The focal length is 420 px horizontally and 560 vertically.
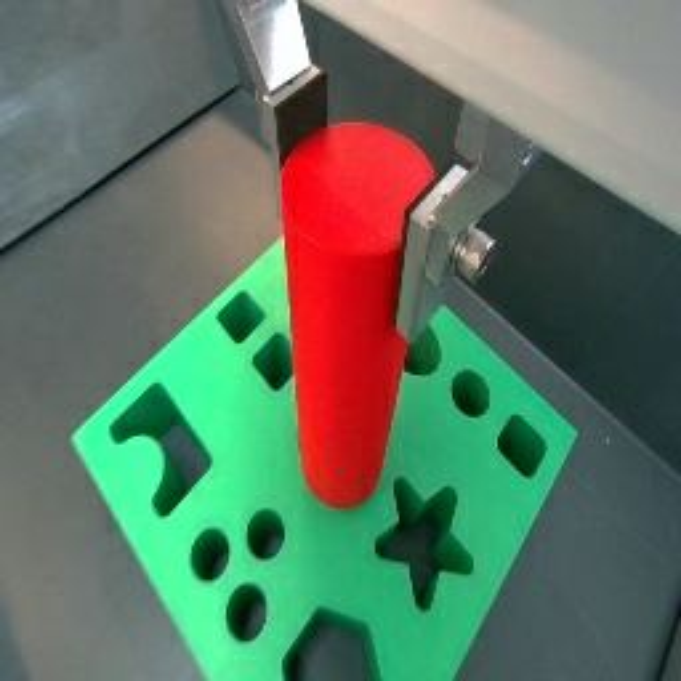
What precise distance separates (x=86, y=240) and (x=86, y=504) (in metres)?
0.193

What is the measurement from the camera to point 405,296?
12.8 centimetres

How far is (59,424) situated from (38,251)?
14.3 centimetres

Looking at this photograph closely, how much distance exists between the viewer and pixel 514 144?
93 mm

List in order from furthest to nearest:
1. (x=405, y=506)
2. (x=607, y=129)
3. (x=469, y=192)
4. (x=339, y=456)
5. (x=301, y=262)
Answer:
1. (x=405, y=506)
2. (x=339, y=456)
3. (x=301, y=262)
4. (x=469, y=192)
5. (x=607, y=129)

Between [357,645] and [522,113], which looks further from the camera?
[357,645]

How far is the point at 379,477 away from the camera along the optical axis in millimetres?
236

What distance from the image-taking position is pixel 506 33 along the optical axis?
67mm

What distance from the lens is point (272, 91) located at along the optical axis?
13.2 centimetres

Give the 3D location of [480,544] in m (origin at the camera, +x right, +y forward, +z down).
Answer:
(0.085, 0.239, 0.089)

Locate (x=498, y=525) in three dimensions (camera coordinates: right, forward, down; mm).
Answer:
(98, 244, 82)

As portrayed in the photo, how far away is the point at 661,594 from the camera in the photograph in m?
0.279

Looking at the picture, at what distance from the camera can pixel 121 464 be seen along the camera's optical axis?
25.2cm

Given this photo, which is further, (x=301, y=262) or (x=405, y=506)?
(x=405, y=506)

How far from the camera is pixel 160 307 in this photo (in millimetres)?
358

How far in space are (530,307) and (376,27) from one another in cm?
30.1

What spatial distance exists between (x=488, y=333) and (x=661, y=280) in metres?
0.124

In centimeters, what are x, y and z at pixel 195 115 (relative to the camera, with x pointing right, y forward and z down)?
(-15.5, 46.7, -19.1)

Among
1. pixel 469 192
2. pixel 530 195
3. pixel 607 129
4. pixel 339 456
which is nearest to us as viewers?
pixel 607 129

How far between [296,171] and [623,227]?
23.7cm

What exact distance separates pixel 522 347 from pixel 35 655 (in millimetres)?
386

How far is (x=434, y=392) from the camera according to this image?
278 mm
